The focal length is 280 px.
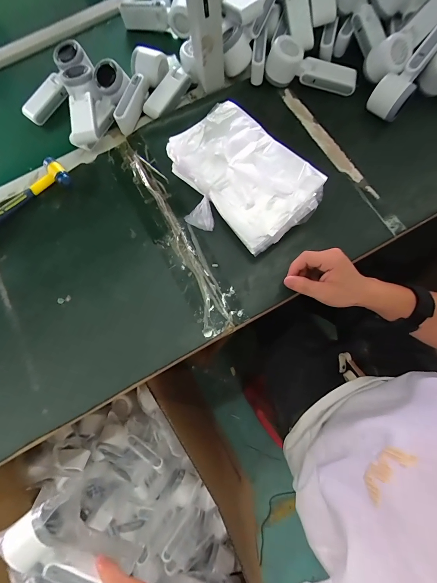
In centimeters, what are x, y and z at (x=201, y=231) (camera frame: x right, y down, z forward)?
(-2.7, -9.9, 46.3)

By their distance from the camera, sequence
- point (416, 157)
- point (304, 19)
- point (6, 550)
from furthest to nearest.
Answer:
point (416, 157), point (304, 19), point (6, 550)

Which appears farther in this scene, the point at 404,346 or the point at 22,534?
the point at 404,346

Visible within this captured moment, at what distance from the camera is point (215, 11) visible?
0.415 metres

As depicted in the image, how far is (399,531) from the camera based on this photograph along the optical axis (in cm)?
21.9

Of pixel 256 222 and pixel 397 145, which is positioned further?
pixel 397 145

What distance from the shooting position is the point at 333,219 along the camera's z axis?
28.31 inches

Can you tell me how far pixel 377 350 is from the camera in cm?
56.5

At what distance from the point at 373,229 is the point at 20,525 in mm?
888

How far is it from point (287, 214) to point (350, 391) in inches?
12.92

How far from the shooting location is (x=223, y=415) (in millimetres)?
1076

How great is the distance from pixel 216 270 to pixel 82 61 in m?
0.489

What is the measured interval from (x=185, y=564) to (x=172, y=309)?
48.4 centimetres

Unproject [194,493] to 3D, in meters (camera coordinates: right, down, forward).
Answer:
(-0.051, 0.429, 0.596)

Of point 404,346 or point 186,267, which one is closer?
point 186,267

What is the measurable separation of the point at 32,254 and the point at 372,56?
679 millimetres

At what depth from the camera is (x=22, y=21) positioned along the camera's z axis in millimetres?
964

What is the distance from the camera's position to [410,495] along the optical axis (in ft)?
0.764

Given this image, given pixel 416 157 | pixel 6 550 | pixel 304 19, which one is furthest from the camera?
pixel 416 157

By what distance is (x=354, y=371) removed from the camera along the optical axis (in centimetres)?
52.7

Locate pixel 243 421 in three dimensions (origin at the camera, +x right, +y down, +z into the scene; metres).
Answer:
(0.097, 0.502, 1.084)

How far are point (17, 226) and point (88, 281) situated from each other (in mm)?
161

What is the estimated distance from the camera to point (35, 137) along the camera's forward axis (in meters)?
0.587
